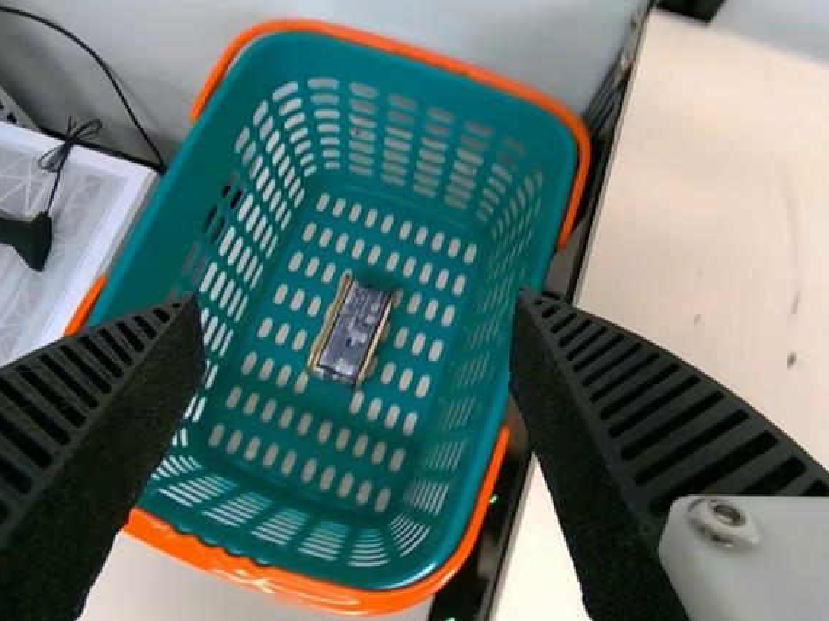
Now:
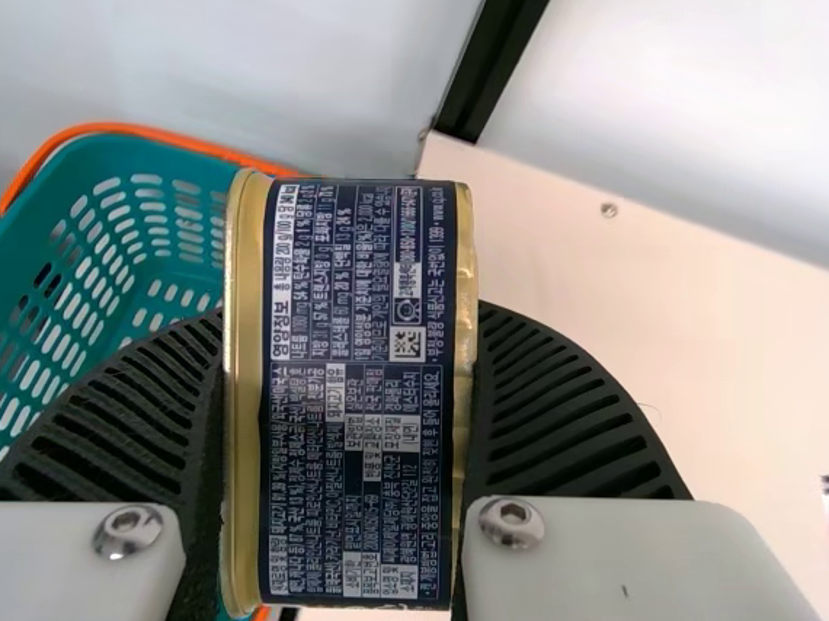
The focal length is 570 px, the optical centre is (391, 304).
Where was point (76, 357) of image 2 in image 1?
[255, 269]
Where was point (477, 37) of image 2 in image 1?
out of view
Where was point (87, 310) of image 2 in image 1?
[265, 223]
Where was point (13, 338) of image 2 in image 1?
[205, 249]
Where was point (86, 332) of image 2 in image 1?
[263, 245]
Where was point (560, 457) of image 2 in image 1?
on the gripper
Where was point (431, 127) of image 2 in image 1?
[651, 5]
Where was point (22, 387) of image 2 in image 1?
[212, 298]
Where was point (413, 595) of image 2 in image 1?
moved
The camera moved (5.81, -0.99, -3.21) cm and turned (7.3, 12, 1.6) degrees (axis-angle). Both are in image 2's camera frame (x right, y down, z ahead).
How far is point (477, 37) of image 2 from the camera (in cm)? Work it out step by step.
Match in image 1: out of view, so can't triangulate
Estimated depth ~ 40.6 cm
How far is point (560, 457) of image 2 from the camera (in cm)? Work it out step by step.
Match in image 1: it moves with the camera, so can't triangulate
Estimated depth ~ 8.5 cm
